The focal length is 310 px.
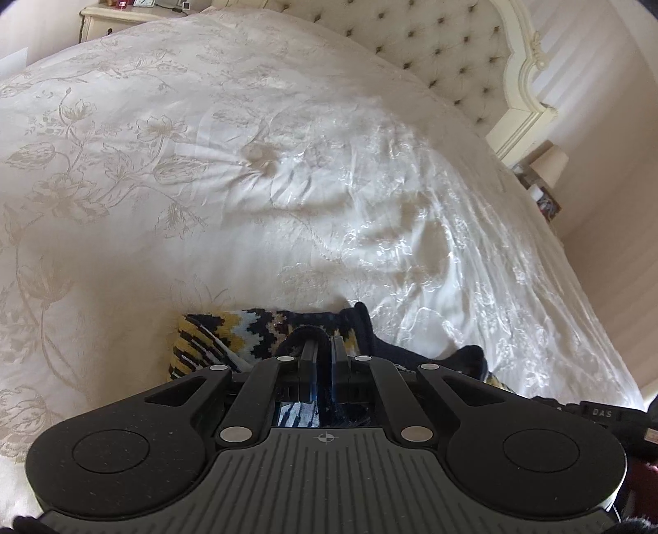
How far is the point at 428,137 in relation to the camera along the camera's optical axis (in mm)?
820

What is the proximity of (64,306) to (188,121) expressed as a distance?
0.886ft

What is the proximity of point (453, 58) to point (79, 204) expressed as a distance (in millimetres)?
1468

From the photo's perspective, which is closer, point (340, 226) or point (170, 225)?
point (170, 225)

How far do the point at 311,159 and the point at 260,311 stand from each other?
0.258m

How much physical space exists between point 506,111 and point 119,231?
5.416 feet

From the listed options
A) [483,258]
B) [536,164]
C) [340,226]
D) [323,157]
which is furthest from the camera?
[536,164]

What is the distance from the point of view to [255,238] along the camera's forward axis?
264 mm

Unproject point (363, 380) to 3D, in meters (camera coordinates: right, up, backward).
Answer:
(0.013, -0.035, -0.098)

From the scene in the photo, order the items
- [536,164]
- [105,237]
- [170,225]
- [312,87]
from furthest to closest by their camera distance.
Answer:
[536,164] → [312,87] → [170,225] → [105,237]

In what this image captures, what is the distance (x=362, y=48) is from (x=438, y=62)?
398 millimetres

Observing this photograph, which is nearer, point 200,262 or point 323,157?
point 200,262

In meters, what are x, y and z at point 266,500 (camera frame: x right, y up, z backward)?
(-0.010, -0.039, -0.042)

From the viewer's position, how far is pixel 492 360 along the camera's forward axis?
1.117 feet

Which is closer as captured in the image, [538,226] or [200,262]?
[200,262]

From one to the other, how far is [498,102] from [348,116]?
3.621 feet

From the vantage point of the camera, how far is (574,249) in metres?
1.540

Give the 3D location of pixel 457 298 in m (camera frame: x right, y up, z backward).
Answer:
(0.175, -0.030, -0.377)

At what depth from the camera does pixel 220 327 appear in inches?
7.73

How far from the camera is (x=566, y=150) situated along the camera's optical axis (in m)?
1.270

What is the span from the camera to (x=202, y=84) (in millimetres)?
384

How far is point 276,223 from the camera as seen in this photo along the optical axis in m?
0.288

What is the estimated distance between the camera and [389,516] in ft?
0.126
